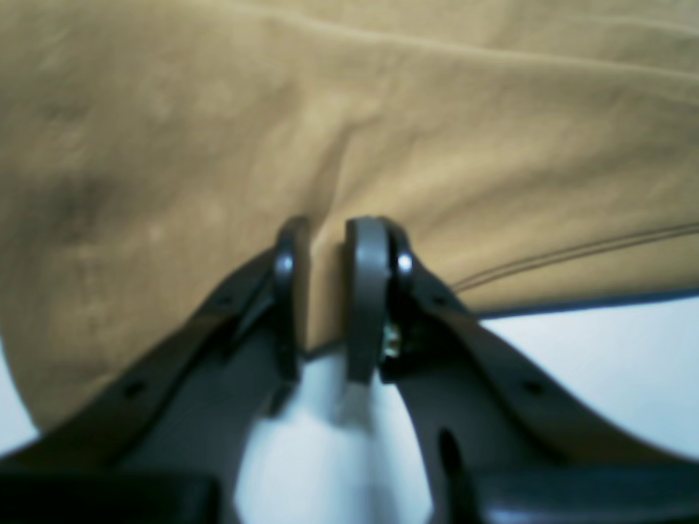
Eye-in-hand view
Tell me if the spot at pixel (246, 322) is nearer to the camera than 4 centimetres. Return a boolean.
false

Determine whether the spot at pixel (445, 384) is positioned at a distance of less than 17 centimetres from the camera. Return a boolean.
true

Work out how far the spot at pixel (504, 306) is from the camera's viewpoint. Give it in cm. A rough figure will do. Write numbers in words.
fourteen centimetres

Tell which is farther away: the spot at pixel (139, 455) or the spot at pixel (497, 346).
the spot at pixel (497, 346)

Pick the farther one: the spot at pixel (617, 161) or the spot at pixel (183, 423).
the spot at pixel (617, 161)

